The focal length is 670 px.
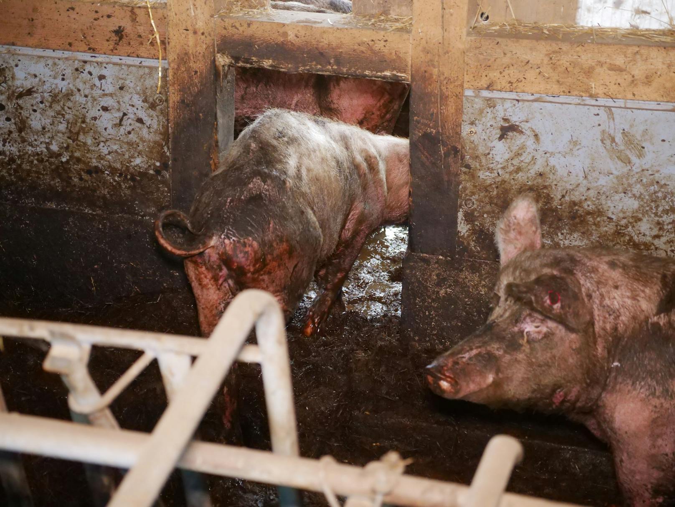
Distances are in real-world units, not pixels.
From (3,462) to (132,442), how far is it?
2.32 feet

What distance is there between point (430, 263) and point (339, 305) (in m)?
1.01

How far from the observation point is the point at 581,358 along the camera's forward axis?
2693 millimetres

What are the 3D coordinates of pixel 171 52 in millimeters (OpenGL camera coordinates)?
(-1009, 1223, -4102)

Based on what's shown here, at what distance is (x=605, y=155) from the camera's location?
3719mm

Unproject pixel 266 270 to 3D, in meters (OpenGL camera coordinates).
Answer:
(-0.37, -0.09, -3.50)

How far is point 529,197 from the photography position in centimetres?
305

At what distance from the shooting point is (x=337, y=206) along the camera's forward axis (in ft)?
14.6

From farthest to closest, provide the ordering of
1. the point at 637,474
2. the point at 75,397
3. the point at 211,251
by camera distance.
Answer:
the point at 211,251 > the point at 637,474 > the point at 75,397

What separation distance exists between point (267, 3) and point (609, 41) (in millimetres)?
2057

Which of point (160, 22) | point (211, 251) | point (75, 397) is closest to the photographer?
point (75, 397)

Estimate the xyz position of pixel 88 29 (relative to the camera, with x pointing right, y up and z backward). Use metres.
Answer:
(-1.54, 1.38, -4.16)

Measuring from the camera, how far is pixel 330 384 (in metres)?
3.98

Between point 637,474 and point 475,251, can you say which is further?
point 475,251

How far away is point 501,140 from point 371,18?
1076 mm

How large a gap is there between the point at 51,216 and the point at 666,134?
3947 mm

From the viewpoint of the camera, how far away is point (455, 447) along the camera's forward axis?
3.62 metres

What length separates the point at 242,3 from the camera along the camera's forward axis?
4.23m

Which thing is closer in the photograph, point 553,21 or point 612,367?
point 612,367

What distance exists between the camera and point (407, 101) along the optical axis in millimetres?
7293

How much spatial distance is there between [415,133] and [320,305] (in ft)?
4.80

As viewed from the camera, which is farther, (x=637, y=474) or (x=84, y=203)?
(x=84, y=203)

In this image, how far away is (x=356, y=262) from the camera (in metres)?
5.91
